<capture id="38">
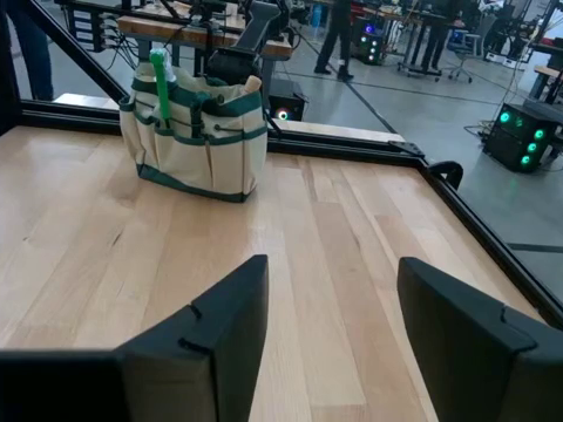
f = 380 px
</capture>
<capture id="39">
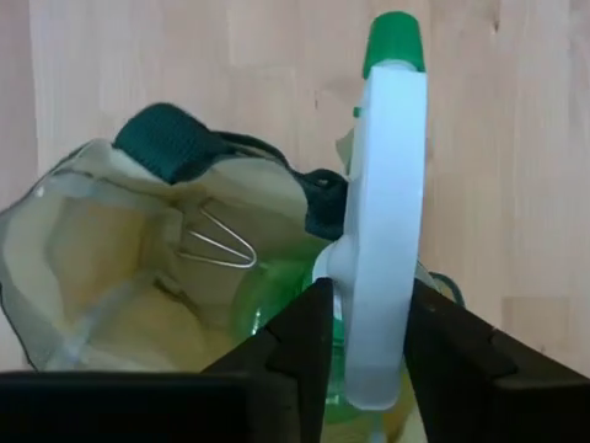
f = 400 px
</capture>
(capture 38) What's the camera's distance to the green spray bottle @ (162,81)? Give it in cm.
Roughly 43.2 centimetres.
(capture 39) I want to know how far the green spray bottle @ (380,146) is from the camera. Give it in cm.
Roughly 8.9 centimetres.
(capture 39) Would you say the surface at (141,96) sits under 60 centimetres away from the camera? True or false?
True.
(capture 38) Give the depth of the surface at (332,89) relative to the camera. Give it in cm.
Roughly 444.3 centimetres.
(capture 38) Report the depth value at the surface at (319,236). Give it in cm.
Roughly 49.2 centimetres.
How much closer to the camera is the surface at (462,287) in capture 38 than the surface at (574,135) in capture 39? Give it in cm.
18.2 centimetres.
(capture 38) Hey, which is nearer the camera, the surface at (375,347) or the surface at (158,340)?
The surface at (158,340).
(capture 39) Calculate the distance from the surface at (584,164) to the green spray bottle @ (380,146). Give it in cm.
Roughly 25.6 centimetres.
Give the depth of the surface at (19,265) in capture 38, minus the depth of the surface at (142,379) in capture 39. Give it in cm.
34.0 centimetres.
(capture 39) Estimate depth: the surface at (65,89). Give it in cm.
Roughly 29.9 centimetres.
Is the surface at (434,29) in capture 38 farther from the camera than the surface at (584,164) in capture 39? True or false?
True.
